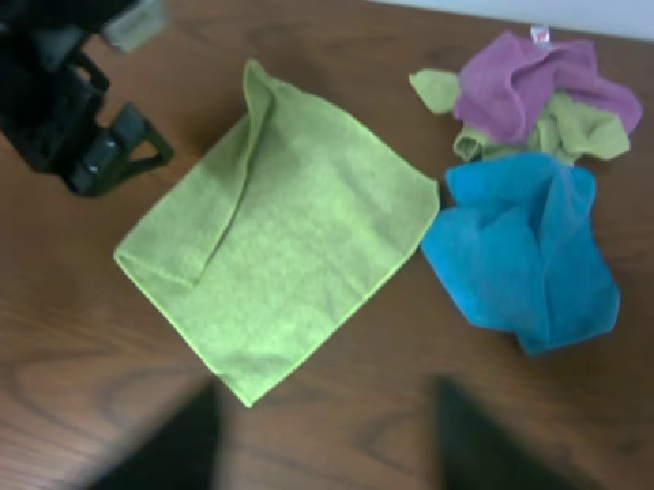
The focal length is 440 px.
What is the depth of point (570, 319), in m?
0.417
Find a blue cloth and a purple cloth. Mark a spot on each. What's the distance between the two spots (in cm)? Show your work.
Blue cloth: pixel (508, 244), depth ≈ 40.0 cm
Purple cloth: pixel (511, 76), depth ≈ 43.0 cm
Difference in the image plane ≈ 16.5 cm
Depth difference = 43.0 - 40.0 = 3.0 cm
Distance = √(difference in the image plane² + depth difference²) = √(16.5² + 3.0²) = 16.8 cm
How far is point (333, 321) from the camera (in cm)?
42.5
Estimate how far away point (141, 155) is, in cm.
33.8
